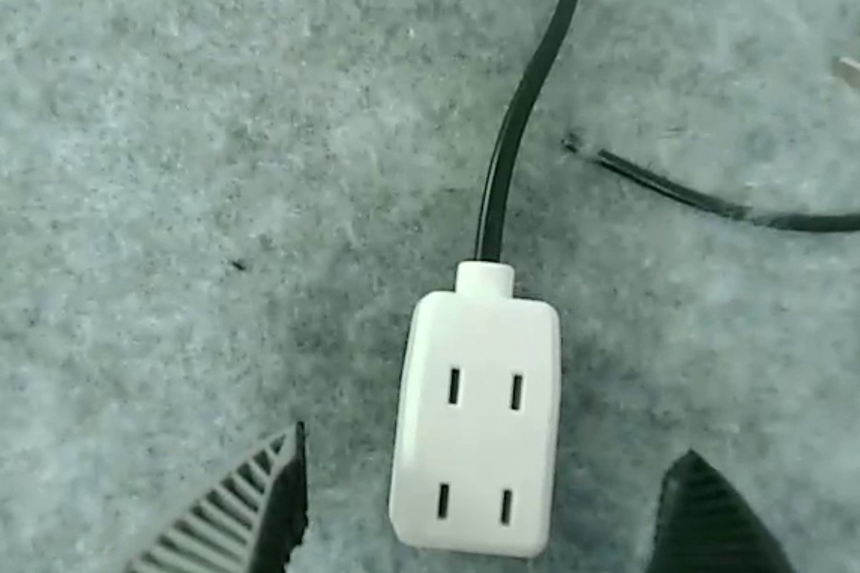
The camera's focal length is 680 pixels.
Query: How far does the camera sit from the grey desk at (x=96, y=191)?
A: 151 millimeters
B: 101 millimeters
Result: A
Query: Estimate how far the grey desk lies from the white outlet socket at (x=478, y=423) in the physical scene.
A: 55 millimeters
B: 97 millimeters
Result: B
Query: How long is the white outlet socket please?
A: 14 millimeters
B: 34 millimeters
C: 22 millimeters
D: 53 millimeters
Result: D
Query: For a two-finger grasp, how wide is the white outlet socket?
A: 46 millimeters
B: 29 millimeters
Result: B
